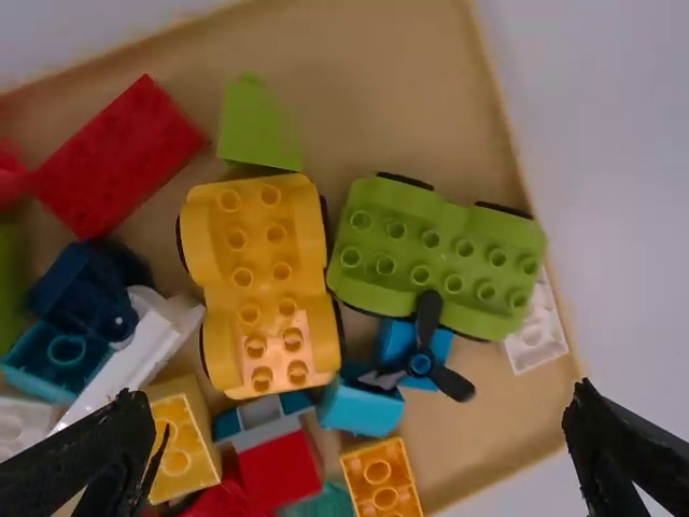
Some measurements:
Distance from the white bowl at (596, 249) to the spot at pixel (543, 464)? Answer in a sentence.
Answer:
No white bowl in view, so I can't say.
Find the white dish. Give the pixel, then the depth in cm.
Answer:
I can't see the white dish here.
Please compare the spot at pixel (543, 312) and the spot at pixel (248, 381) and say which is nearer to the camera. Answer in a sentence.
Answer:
The closer one is the spot at pixel (248, 381).
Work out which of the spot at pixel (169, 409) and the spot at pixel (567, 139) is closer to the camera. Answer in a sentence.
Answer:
The spot at pixel (169, 409) is nearer the lens.
